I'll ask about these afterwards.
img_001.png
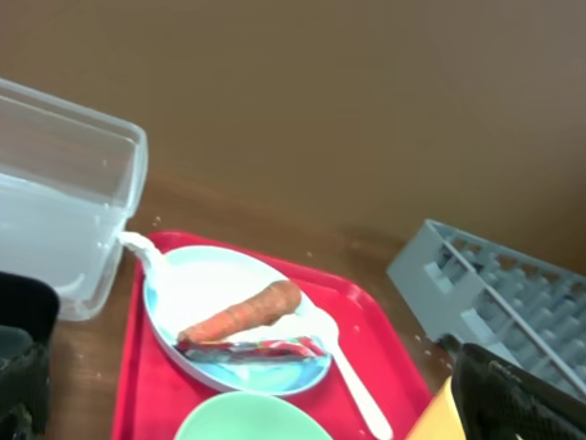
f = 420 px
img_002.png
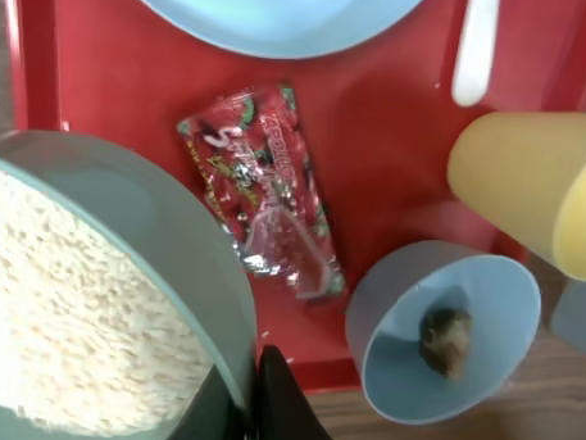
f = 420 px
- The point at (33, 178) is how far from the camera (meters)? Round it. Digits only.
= 0.06
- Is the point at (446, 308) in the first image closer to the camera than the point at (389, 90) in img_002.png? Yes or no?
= no
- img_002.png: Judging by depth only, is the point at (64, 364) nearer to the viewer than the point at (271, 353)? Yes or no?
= no
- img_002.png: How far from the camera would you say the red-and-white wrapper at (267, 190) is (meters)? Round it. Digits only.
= 0.21
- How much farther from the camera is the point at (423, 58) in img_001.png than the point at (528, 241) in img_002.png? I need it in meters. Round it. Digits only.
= 0.39
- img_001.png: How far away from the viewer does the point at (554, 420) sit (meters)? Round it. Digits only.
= 0.07
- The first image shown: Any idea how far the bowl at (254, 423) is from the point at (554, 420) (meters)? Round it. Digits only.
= 0.24
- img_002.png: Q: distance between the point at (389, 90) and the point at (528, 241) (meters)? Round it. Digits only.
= 0.10
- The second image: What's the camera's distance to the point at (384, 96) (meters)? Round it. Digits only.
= 0.23
